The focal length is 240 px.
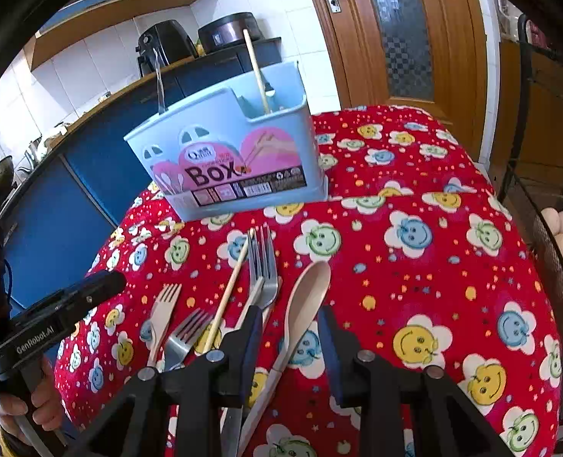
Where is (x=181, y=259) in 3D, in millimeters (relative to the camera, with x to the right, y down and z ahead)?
(-102, 30, 223)

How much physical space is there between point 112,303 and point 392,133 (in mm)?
439

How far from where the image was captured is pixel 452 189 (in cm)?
19.0

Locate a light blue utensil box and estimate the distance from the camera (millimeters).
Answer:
(231, 168), 209 millimeters

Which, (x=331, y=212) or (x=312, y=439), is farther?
(x=331, y=212)

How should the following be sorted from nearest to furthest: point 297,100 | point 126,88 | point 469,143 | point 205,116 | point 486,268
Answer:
point 486,268, point 205,116, point 297,100, point 126,88, point 469,143

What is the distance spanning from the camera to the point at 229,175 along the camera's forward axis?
216mm

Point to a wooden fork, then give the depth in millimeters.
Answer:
(162, 316), 178 millimeters

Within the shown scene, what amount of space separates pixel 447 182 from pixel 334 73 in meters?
1.22

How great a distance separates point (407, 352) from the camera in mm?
107

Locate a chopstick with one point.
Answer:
(255,70)

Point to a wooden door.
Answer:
(402,45)

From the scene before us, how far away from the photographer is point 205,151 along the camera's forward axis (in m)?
0.20

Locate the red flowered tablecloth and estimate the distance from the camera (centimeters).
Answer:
(421,255), 14.8 centimeters

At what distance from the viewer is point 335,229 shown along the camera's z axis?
0.611 ft

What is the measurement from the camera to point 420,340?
10.9 centimetres

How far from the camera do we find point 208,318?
170 millimetres

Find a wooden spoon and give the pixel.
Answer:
[307, 297]

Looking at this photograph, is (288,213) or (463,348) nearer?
(463,348)

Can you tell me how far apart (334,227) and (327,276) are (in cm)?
4.8

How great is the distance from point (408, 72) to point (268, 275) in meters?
1.32

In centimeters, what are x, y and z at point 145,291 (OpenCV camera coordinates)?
(-14.8, 6.4, 21.8)

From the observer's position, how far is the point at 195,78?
706 mm
